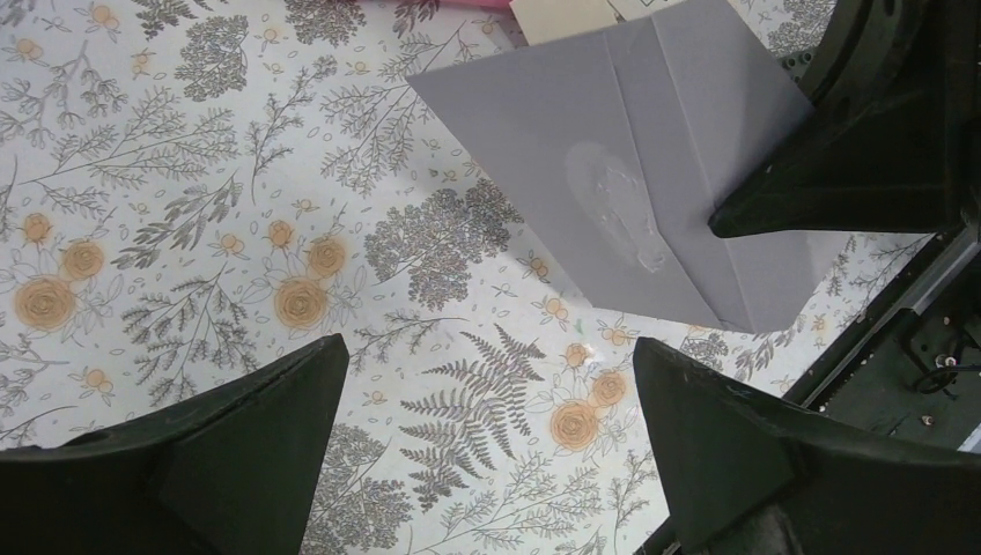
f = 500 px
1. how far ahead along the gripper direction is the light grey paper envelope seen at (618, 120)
around 81 millimetres
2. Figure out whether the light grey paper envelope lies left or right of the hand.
right
